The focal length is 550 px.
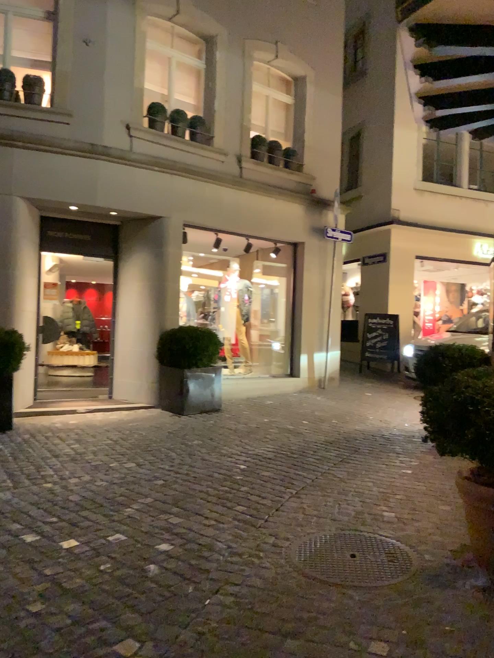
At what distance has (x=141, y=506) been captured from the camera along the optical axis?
3605mm

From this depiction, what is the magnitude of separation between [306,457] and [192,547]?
2005 millimetres

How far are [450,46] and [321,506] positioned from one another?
307cm

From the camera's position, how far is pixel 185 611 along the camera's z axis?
2.39 m

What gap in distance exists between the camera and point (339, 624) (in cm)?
229

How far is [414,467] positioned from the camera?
14.8 ft

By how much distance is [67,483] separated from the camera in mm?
4012

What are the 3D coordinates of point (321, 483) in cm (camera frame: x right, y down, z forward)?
(57, 123, 415)

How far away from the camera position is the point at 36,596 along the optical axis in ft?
8.11

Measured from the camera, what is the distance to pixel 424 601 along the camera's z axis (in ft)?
8.18

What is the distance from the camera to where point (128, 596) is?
2504 millimetres

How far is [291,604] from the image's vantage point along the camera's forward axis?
8.08 feet

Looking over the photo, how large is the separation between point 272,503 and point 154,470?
3.76 ft

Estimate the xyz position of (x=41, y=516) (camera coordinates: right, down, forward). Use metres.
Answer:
(-1.27, 1.21, 3.38)

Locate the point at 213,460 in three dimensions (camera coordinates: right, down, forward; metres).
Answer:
(-0.28, 1.20, 4.73)
